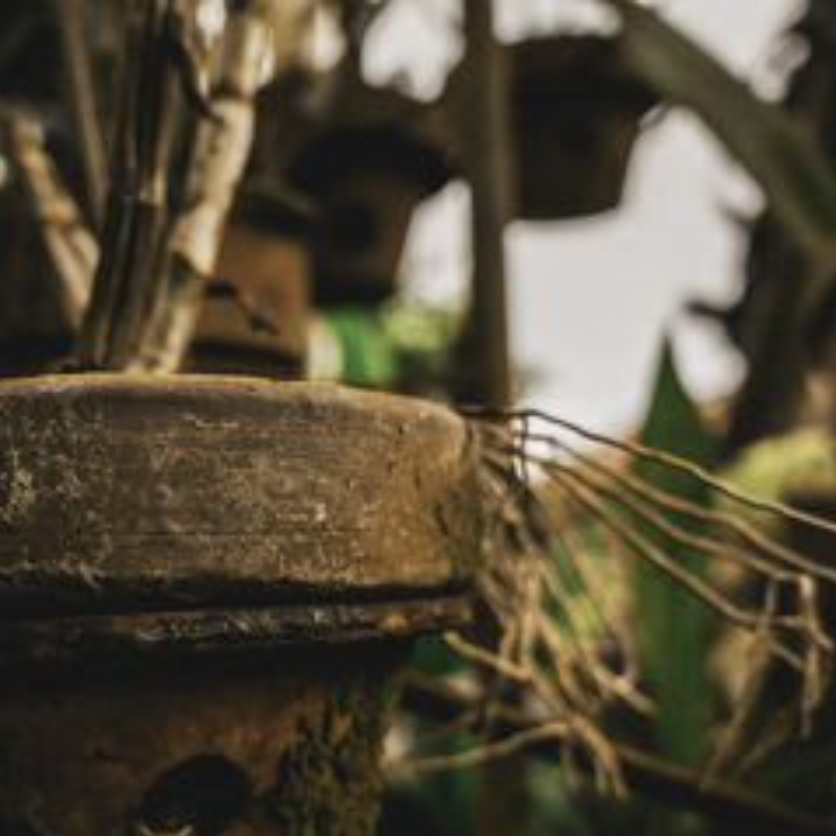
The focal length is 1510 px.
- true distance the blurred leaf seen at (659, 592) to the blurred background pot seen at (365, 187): 10.2 in
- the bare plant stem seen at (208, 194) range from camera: 12.0 in
